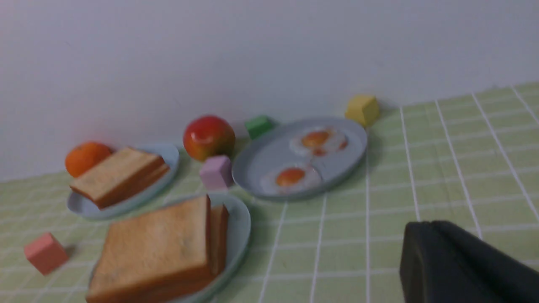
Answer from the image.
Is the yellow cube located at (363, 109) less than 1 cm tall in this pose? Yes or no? No
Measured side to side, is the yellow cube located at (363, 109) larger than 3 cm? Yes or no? Yes
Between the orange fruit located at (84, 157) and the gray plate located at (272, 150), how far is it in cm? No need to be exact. 35 cm
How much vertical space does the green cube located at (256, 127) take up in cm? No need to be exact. 3 cm
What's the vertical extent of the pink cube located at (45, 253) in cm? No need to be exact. 4 cm
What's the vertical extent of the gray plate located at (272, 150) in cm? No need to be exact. 2 cm
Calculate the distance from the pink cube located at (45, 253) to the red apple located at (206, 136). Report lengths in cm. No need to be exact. 25 cm
